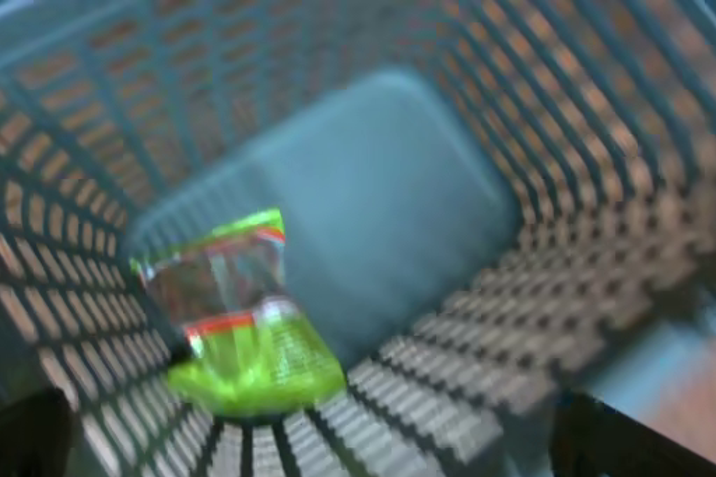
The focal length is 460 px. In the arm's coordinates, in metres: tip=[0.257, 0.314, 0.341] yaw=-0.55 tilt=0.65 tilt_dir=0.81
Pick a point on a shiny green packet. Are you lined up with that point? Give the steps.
Shiny green packet: at (239, 337)
Spot straight below the gripper: (250, 357)
Gap right in the picture ≈ -0.008 m
Gap up in the picture ≈ 0.014 m
Picture right, in the arm's axes = (cos(yaw), sin(yaw)) = (cos(-0.55), sin(-0.55)) = (0.853, -0.523)
Picture up, in the arm's axes = (-sin(yaw), cos(yaw)) = (0.523, 0.853)
Move = gap right × picture right + gap up × picture up = -0.008 × (0.853, -0.523) + 0.014 × (0.523, 0.853) = (0.000, 0.016) m
New position = tip + move = (0.257, 0.314) + (0.000, 0.016) = (0.257, 0.330) m
Distance to move = √(0.000² + 0.016²) = 0.016 m
Lined up (within 0.02 m)? 0.016 < 0.02, so yes
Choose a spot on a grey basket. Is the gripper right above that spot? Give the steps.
Grey basket: at (457, 378)
Spot straight below the gripper: (250, 357)
Gap right in the picture ≈ 0.120 m
Gap up in the picture ≈ -0.008 m
Picture right, in the arm's axes = (cos(yaw), sin(yaw)) = (cos(-0.55), sin(-0.55)) = (0.853, -0.523)
Picture up, in the arm's axes = (-sin(yaw), cos(yaw)) = (0.523, 0.853)
Move = gap right × picture right + gap up × picture up = 0.120 × (0.853, -0.523) + (-0.008) × (0.523, 0.853) = (0.098, -0.070) m
New position = tip + move = (0.257, 0.314) + (0.098, -0.070) = (0.355, 0.244) m
Distance to move = √(0.098² + (-0.070)²) = 0.120 m
Lined up (within 0.02 m)? 0.120 ≥ 0.02, so no
